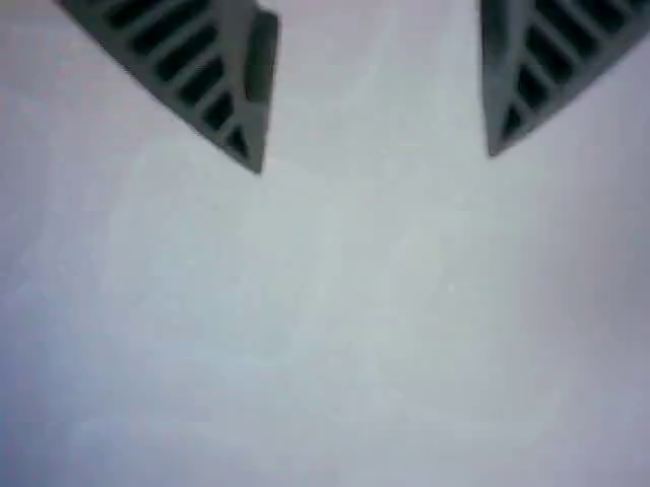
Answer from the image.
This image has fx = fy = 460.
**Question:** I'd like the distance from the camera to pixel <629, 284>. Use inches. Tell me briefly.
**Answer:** Close to 9.6 inches.

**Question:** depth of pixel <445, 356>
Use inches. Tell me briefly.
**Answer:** 9.6 inches or so.

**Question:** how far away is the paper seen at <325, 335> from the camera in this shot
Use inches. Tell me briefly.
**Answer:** The paper seen at <325, 335> sits about 9.6 inches away.

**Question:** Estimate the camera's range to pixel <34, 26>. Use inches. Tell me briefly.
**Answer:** Maybe 10.1 inches.

